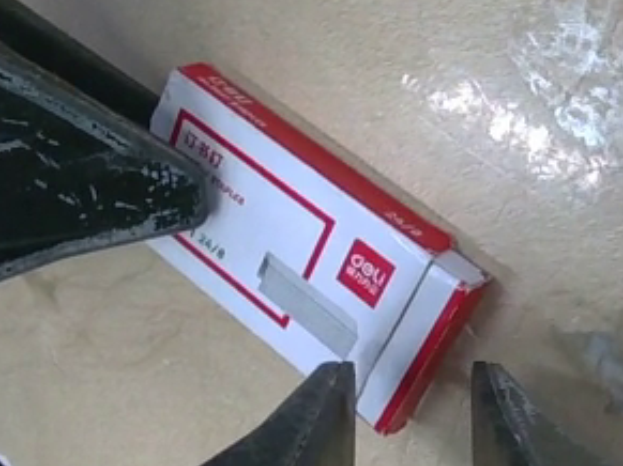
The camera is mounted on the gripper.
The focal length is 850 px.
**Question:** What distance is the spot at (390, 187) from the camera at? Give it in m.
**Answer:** About 0.164 m.

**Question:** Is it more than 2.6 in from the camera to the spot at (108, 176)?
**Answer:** yep

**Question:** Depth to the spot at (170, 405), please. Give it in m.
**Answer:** Its depth is about 0.215 m.

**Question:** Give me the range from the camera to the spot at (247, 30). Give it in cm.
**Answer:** Depth: 17.9 cm.

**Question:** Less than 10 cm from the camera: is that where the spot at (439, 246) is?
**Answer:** nope

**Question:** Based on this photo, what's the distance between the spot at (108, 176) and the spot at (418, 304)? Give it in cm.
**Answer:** It's about 6.1 cm.

